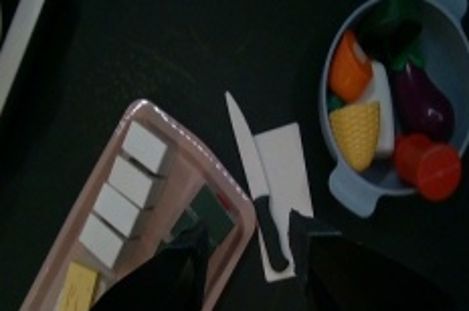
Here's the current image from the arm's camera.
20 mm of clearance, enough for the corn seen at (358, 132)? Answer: No.
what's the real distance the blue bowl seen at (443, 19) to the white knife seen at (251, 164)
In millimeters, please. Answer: Around 175 mm.
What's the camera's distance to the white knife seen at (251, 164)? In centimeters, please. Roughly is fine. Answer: Around 30 cm.
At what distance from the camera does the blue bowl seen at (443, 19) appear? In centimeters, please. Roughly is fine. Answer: Around 24 cm.
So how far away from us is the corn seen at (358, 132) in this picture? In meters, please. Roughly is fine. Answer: Around 0.23 m.
